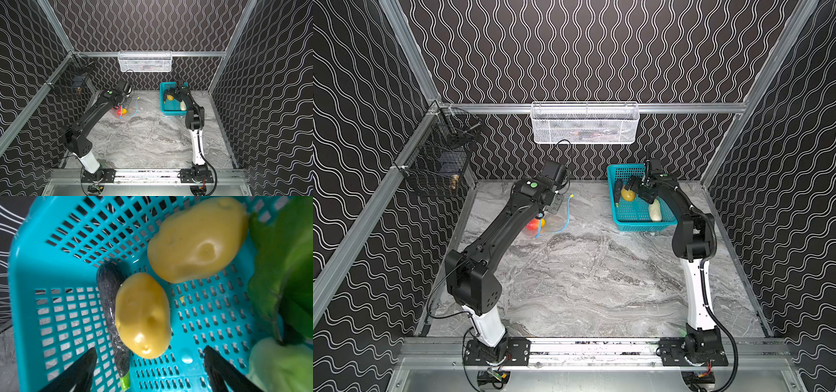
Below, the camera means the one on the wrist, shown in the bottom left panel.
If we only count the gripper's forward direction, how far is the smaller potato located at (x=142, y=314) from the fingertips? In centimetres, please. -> about 2.5 centimetres
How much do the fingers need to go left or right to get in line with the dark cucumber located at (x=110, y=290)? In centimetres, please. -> 5.1 centimetres left
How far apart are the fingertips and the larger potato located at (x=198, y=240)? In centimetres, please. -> about 9.7 centimetres
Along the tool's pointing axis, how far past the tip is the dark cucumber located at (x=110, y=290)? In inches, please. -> about 2.6 inches
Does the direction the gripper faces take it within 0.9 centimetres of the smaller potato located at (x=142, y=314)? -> no
